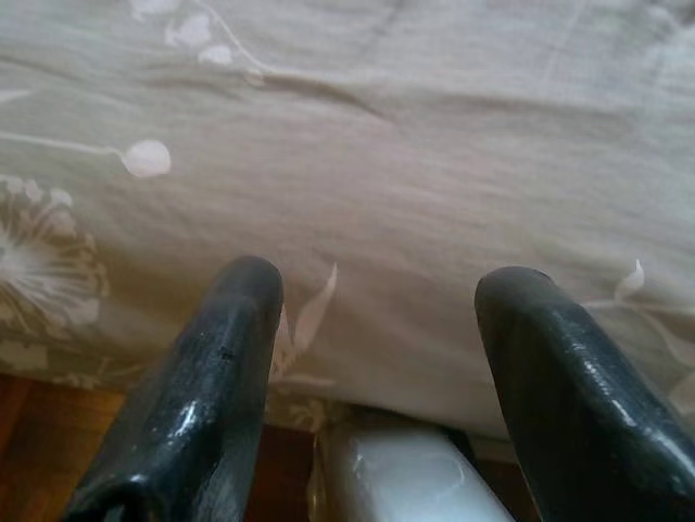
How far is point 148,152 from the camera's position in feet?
0.652

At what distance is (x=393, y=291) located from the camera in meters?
0.192

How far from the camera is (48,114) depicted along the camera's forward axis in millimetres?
202

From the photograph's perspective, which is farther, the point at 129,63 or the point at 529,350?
the point at 129,63

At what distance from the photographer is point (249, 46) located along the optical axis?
0.219m

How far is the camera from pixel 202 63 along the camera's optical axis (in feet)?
0.702

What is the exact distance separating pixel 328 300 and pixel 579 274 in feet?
0.363

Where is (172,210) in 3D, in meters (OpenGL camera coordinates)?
(-0.077, 0.022, -0.193)

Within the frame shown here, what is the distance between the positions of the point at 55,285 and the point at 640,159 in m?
0.281

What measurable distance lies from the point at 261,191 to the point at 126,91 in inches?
3.27

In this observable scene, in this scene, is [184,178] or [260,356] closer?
[260,356]

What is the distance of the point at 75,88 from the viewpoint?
20.7cm

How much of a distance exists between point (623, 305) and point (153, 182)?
214 millimetres

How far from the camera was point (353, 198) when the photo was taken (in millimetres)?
197

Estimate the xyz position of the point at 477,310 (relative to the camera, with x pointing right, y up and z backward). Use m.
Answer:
(0.032, -0.012, -0.106)

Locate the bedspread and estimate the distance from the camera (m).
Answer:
(379, 163), 0.203 m

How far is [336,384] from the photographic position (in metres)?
0.206

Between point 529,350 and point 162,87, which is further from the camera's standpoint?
point 162,87
